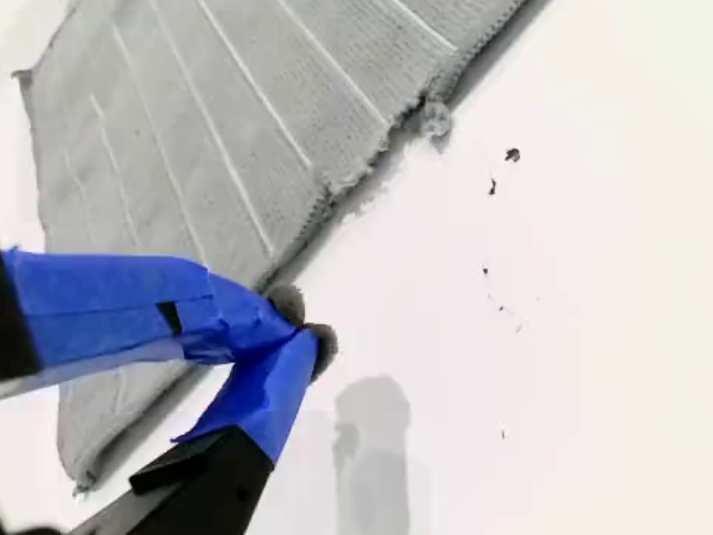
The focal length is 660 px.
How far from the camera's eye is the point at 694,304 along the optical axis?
123mm

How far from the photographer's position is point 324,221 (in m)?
0.196

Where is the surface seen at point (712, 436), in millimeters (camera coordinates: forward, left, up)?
(114, -61, -29)

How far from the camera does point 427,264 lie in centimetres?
16.7

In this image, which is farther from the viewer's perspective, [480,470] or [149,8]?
[149,8]

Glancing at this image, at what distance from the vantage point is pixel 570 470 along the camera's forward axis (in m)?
0.127

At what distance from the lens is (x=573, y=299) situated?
0.455 ft

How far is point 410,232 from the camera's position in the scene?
174mm

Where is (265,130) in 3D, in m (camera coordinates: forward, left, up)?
(0.228, 0.031, 0.047)

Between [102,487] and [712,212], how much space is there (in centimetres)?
19.7

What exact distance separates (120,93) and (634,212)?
0.266 m

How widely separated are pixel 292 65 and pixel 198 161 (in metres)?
0.052

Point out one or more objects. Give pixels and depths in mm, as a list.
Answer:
- towel (224, 80): 260 mm

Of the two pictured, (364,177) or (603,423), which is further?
(364,177)

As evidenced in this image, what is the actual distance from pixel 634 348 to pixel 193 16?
0.248 meters

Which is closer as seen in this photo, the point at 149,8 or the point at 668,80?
the point at 668,80

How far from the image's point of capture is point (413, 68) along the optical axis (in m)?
0.189

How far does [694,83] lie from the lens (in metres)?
0.138
